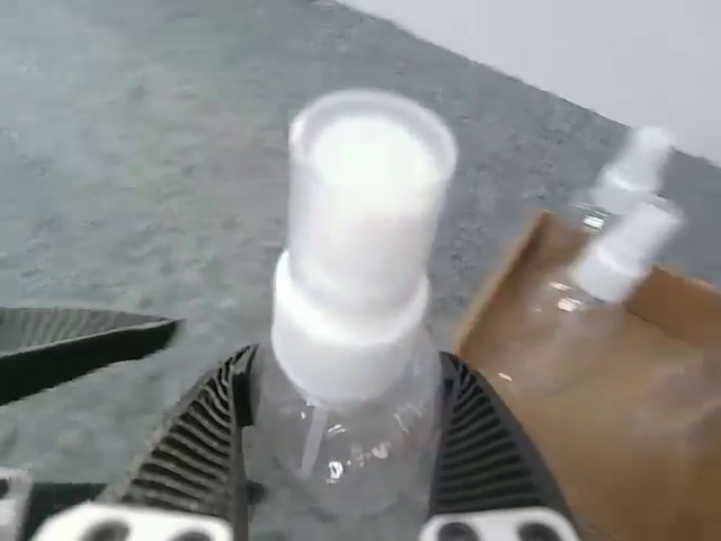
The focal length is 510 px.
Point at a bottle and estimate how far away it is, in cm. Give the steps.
Pixel: (632, 177)
Edge pixels: (584, 230), (667, 134)
Size in the image = √((667 - 584)² + (230 - 134)²) = 127 px
Physical size ≈ 6.3 cm
Distance = focal length · physical size / size in the image = 510 · 6.3 / 127 = 25.3 cm
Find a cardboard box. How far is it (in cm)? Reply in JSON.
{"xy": [626, 438], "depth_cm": 29.2}
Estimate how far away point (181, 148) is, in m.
0.404
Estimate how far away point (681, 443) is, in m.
0.291
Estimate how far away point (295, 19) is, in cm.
50.2
